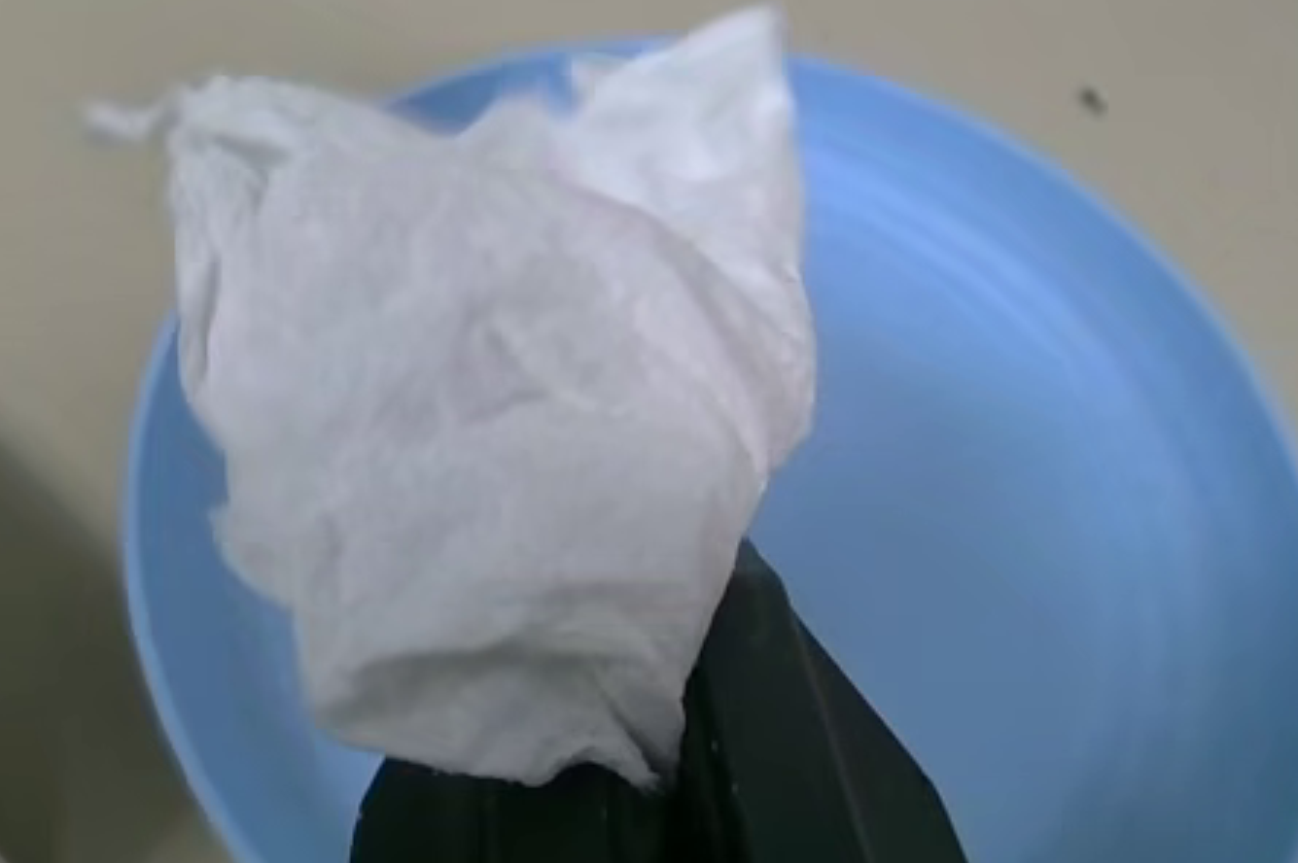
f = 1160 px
Question: Would a 0.071 m slot accommodate the white tissue at pixel [497, 362] widthwise? True or false?
Answer: true

Question: Compare the depth of the white tissue at pixel [497, 362] and the light blue plate at pixel [1042, 523]. Which is farther?
Answer: the light blue plate

